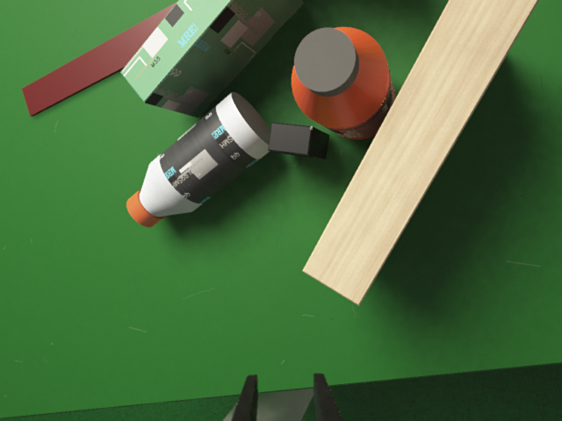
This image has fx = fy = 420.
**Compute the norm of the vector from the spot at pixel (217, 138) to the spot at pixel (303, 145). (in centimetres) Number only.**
6.5

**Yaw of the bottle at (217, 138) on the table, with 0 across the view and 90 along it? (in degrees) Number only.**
35

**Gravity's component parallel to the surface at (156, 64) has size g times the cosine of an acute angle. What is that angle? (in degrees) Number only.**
90

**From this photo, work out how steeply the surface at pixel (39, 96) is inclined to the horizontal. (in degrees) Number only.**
0

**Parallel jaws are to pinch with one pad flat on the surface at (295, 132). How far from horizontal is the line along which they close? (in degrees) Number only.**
90

